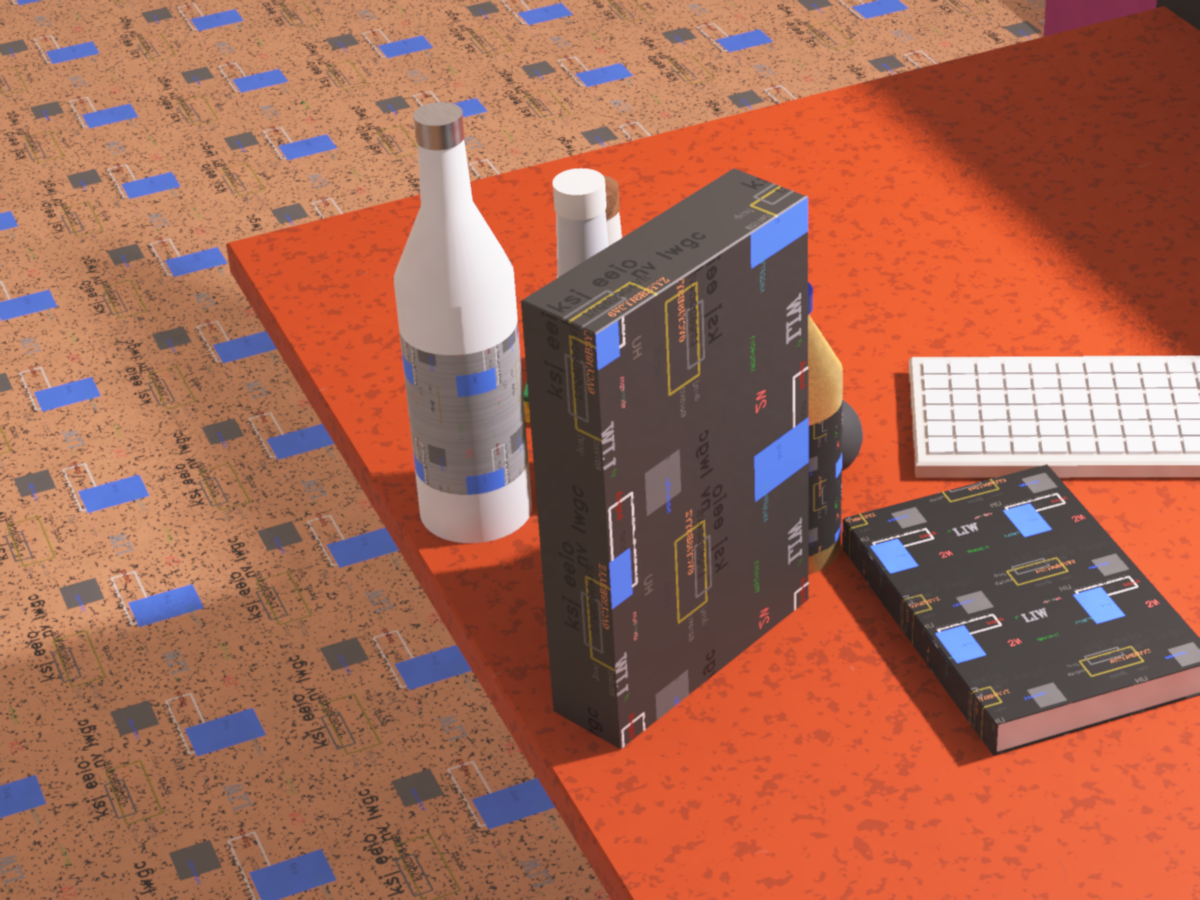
Q: How far does the box located at 671,450 lie from the point of view of this shot?
A: The camera is separated from the box located at 671,450 by 1.45 meters.
Q: Depth order question: does the point at 761,244 come after the point at 518,447 going away from the camera?
A: Nope.
Q: Measure how far the point at 761,244 and the book located at 1024,608 are from each other.
A: The Euclidean distance from the point at 761,244 to the book located at 1024,608 measures 0.30 meters.
